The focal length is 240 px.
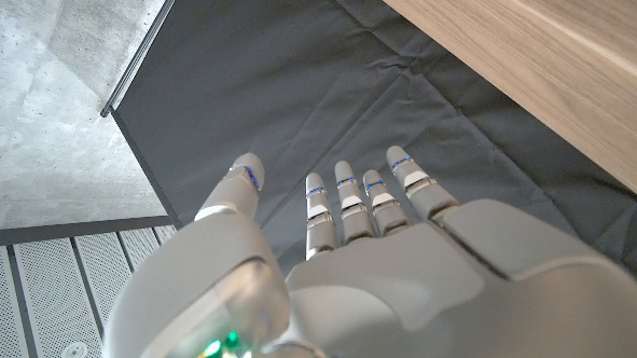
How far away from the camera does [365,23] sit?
0.507 metres

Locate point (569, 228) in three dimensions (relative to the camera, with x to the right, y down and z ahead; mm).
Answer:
(388, 70, 372)

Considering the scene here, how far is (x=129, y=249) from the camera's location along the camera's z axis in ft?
4.431

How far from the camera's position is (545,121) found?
0.353 metres

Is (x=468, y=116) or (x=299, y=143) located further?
(x=299, y=143)

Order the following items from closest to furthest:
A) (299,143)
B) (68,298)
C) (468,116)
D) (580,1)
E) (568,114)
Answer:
(580,1), (568,114), (468,116), (299,143), (68,298)

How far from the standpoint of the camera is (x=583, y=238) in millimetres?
366

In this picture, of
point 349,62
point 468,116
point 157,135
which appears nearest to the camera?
point 468,116

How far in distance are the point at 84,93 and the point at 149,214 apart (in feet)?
2.825

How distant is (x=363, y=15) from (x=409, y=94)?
7.37 inches

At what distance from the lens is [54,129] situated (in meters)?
0.913

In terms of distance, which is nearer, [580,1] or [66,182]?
[580,1]

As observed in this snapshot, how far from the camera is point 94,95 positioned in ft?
3.013

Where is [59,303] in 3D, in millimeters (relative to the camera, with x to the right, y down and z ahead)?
(-1106, 489, 1011)

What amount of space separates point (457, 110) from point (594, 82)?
0.638 ft

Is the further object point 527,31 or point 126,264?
point 126,264

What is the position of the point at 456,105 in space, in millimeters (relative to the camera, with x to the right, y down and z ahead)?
(249, -122, 435)

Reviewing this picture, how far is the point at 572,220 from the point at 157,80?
1.125m

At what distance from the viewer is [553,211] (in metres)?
0.379

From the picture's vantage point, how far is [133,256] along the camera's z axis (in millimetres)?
1342

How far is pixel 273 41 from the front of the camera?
2.022ft

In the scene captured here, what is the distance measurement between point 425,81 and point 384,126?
0.104 m

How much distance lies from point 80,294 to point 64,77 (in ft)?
2.857
